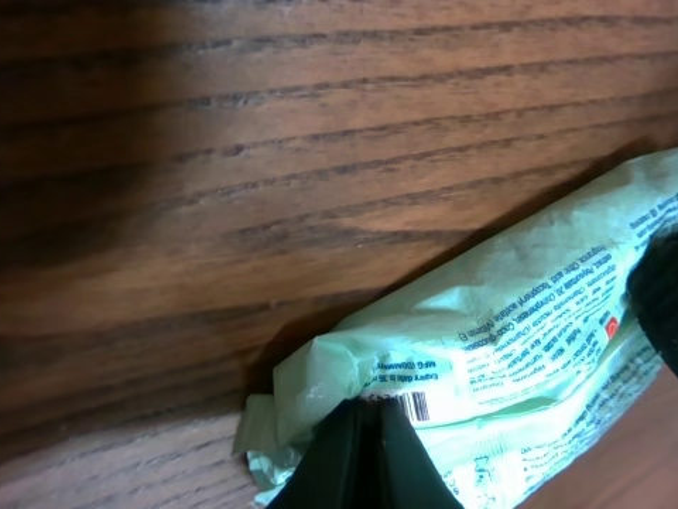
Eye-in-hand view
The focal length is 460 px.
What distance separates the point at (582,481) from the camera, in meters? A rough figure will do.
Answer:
Around 0.20 meters.
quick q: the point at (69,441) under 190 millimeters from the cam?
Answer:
Yep
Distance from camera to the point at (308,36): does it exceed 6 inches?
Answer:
Nope
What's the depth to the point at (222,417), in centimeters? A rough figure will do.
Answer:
The point at (222,417) sits about 9 centimeters away.
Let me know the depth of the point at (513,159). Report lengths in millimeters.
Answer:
Estimated at 97 millimeters.
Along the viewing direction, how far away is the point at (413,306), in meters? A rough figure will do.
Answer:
About 0.09 meters from the camera.
